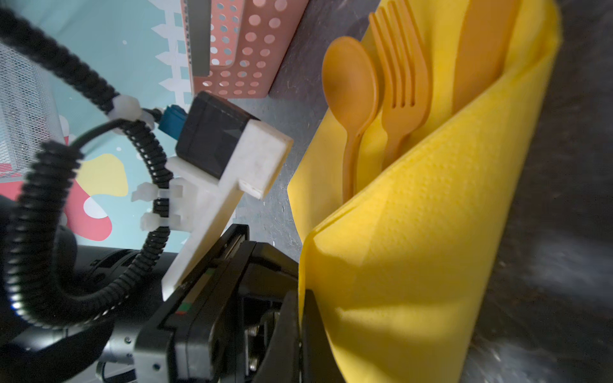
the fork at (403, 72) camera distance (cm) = 9
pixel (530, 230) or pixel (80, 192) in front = pixel (530, 230)
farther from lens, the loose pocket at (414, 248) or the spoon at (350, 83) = spoon
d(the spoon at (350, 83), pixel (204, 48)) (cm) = 11
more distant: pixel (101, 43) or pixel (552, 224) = pixel (101, 43)
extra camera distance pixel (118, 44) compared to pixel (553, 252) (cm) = 45
